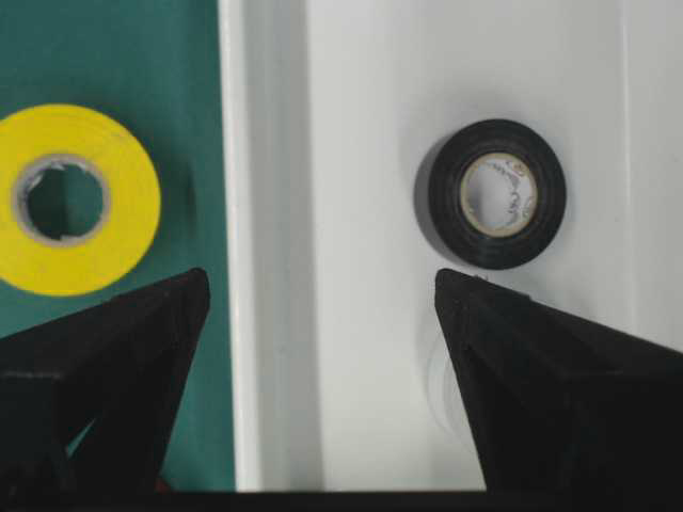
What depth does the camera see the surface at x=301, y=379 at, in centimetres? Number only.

31.0

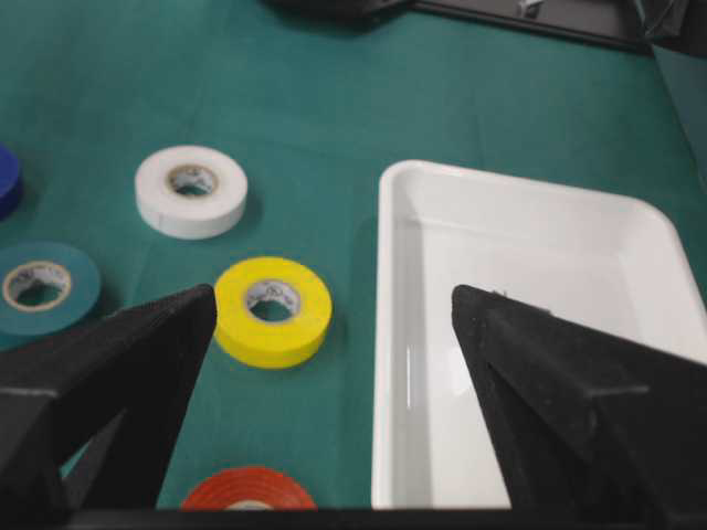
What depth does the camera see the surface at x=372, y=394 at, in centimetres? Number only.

43.6

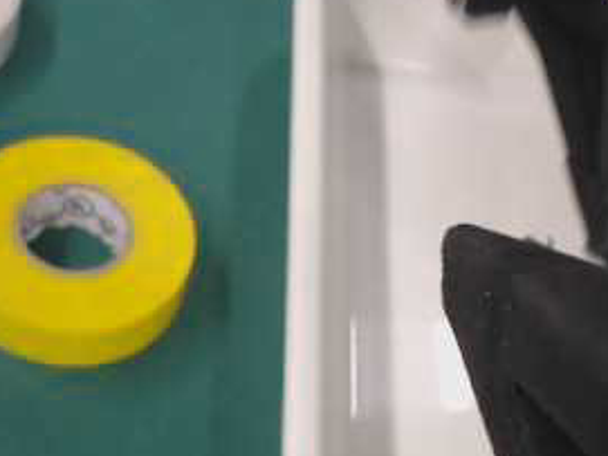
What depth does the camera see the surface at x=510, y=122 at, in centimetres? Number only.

53.3

